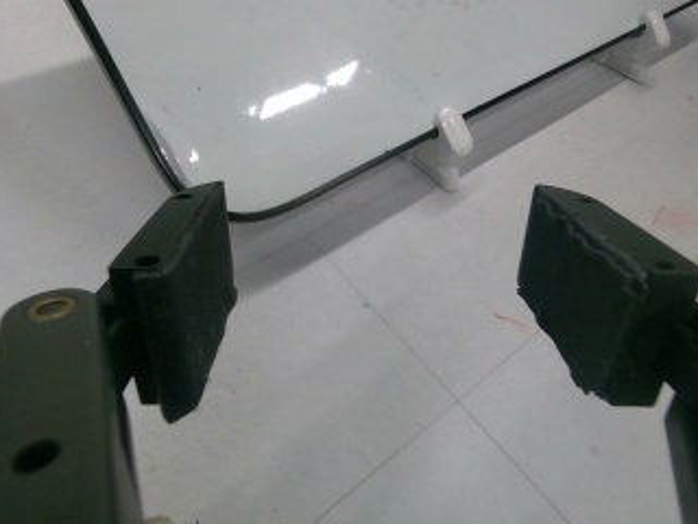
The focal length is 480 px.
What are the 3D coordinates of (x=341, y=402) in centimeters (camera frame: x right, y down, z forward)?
(-0.3, 4.8, 16.3)

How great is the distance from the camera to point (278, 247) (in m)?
0.201

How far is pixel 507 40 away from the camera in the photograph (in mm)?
226

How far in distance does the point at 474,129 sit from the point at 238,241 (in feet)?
0.465

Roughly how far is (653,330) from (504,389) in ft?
0.320

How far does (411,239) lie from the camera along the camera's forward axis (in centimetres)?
20.9

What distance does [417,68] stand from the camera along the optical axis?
0.203 meters

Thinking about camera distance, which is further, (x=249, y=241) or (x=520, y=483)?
(x=249, y=241)

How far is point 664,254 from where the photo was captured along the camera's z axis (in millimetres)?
81

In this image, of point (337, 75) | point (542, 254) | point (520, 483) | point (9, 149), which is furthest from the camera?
point (9, 149)

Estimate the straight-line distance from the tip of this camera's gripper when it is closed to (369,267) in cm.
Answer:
9.1

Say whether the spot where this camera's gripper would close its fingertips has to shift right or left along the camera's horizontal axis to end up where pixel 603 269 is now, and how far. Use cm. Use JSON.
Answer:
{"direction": "right", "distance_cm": 4.1}

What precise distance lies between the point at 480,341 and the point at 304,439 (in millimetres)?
75

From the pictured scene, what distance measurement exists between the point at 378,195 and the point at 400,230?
2.3 cm

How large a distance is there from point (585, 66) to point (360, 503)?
11.58 inches

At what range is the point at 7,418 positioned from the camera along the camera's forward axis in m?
0.055

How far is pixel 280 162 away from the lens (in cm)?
17.6

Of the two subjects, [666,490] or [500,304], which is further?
[500,304]

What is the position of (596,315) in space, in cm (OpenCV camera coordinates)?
(4.5, 1.0, 8.6)

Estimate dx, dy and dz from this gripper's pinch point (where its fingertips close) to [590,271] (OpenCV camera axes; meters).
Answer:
(0.040, 0.006, -0.020)

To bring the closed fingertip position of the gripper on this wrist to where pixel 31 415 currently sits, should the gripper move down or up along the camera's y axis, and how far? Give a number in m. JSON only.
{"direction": "down", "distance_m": 0.023}

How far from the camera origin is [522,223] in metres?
0.219

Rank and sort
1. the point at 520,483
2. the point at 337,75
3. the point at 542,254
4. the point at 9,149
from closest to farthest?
1. the point at 542,254
2. the point at 520,483
3. the point at 337,75
4. the point at 9,149

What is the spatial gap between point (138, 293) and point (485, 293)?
14.8 centimetres

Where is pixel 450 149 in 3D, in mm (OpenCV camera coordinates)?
(44, -49, 207)

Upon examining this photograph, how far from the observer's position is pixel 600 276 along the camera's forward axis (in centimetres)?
8.5

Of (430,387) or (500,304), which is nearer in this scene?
(430,387)
